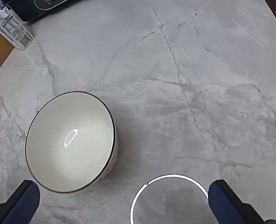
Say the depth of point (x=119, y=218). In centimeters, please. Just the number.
22.6
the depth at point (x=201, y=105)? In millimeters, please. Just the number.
262
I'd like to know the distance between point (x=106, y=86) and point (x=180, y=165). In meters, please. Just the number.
0.161
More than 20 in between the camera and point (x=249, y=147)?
no
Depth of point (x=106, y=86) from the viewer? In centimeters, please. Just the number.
31.1
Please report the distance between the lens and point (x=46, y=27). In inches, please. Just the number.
16.9
